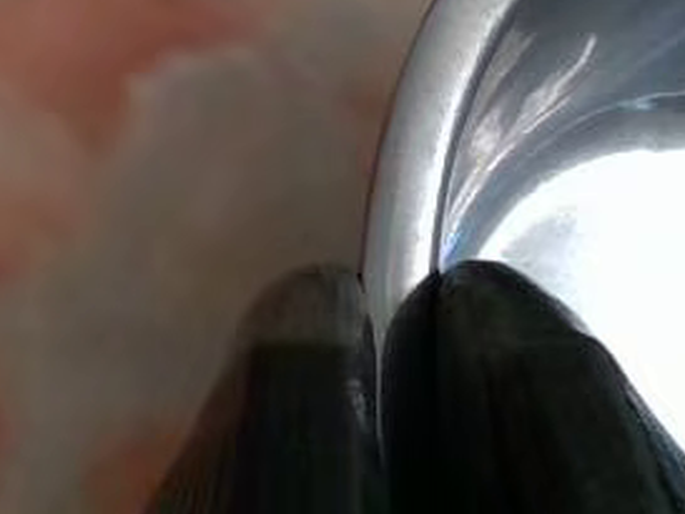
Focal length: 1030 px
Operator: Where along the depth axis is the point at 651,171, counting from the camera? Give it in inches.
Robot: 6.7 inches
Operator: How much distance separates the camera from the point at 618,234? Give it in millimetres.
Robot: 167 millimetres
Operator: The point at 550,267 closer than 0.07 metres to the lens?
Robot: No
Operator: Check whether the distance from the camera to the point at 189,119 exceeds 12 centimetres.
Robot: Yes
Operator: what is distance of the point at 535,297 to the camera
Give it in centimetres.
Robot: 8.8 centimetres
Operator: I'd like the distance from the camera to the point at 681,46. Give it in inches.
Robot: 6.3 inches
